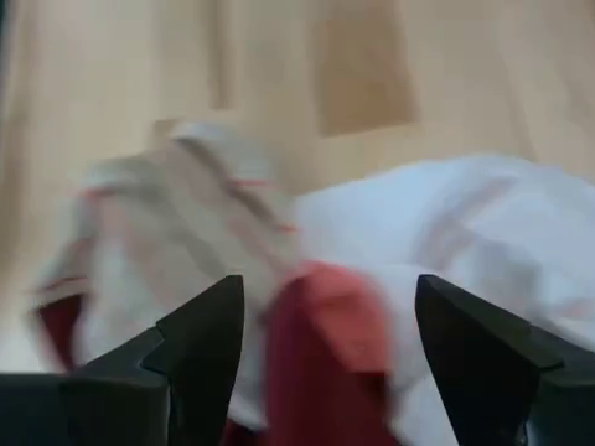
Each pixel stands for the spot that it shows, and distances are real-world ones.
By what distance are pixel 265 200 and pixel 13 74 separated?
0.626ft

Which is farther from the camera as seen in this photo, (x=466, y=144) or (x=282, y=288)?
(x=466, y=144)

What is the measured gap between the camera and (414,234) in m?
0.173

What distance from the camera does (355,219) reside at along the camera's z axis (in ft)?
0.588

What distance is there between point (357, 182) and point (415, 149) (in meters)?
0.031

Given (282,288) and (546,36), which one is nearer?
(282,288)

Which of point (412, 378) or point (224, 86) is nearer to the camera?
point (412, 378)

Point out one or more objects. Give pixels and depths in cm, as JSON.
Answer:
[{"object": "maroon garment", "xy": [321, 315], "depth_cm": 14.5}]

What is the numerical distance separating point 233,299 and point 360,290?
0.234ft

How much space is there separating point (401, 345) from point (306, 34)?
16.2 cm

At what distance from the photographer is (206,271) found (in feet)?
0.521

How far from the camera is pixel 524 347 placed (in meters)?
0.066

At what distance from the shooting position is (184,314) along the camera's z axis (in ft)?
0.263

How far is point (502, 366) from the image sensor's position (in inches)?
2.68

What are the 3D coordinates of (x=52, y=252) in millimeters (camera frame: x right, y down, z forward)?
(-123, 15, 199)

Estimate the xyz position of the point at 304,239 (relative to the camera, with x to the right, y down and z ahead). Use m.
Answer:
(0.003, 0.007, 0.178)

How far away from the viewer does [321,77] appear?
203mm

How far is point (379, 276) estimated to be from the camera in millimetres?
162
